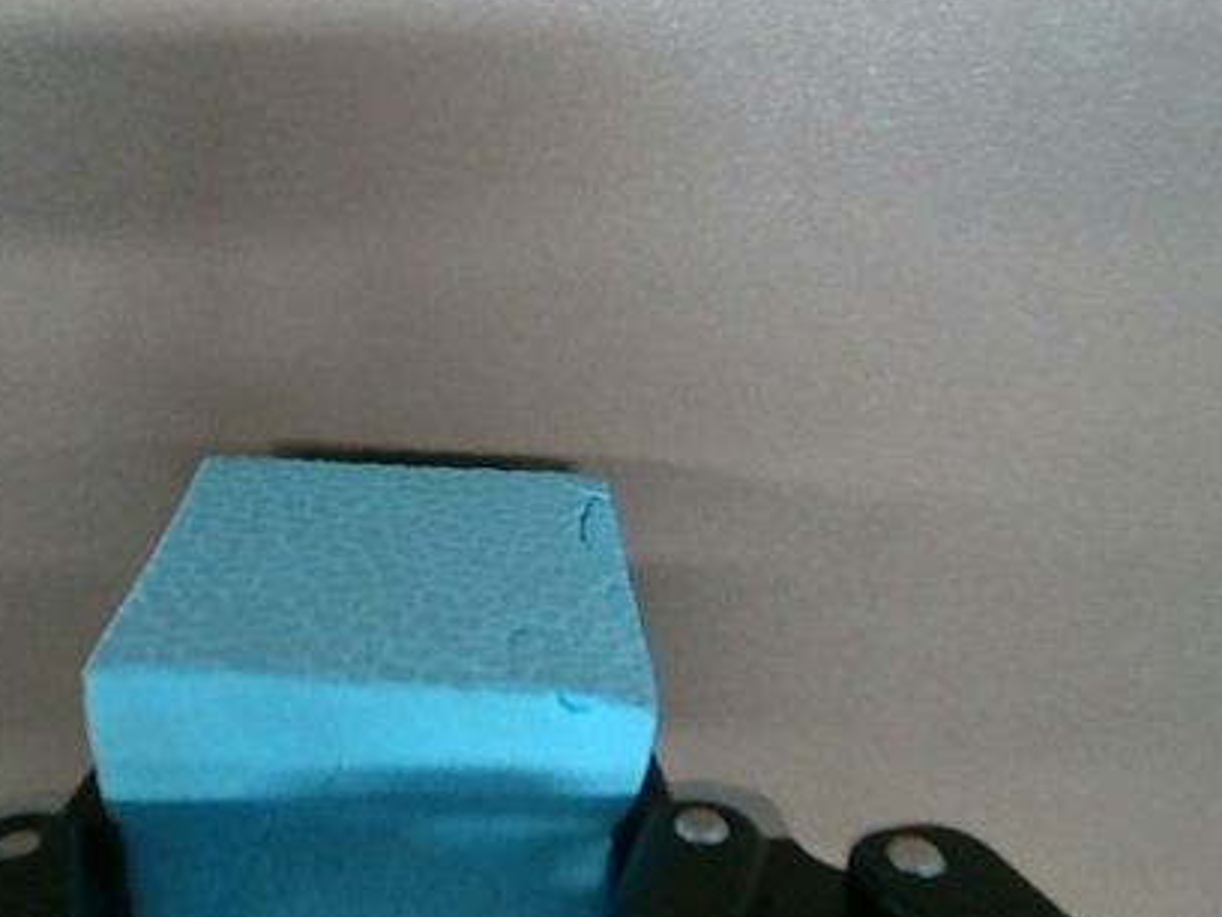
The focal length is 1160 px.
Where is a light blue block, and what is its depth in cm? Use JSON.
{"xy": [375, 702], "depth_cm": 11.6}
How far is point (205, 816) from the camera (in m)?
0.120
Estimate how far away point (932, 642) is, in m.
0.184
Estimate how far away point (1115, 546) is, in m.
0.179
